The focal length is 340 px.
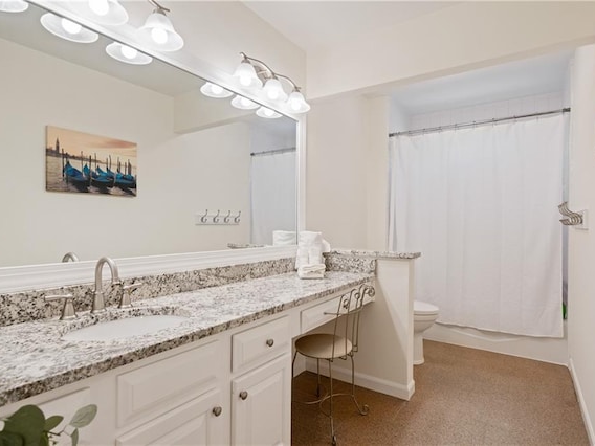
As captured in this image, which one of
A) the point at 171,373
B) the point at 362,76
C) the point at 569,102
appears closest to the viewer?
the point at 171,373

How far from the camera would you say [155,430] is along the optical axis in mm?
995

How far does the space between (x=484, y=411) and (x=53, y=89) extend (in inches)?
107

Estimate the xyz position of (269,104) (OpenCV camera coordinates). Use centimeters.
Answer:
(-18, -80, 231)

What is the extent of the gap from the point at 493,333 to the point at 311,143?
7.64ft

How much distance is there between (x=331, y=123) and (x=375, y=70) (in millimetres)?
743

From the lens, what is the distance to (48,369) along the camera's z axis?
806mm

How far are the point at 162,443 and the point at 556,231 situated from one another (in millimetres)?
3092

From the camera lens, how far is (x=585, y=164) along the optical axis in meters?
2.00

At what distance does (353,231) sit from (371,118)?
1213mm

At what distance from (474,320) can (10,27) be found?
356cm

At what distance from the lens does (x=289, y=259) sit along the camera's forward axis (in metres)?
2.44

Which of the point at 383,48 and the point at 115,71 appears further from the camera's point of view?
the point at 383,48

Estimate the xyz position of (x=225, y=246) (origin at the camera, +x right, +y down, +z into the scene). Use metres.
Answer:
(-0.42, 0.14, 2.03)

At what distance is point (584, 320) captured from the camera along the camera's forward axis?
1.94 metres

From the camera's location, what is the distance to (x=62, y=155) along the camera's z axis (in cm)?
134

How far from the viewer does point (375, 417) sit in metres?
2.00

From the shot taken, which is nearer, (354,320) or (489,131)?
(354,320)

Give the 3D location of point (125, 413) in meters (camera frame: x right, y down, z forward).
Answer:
(-0.46, 0.51, 0.93)

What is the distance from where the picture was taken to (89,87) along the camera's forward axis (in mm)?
1420

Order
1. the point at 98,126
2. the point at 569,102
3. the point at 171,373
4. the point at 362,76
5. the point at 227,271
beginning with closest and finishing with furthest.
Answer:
the point at 171,373 → the point at 98,126 → the point at 227,271 → the point at 362,76 → the point at 569,102

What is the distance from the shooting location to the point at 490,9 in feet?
6.21
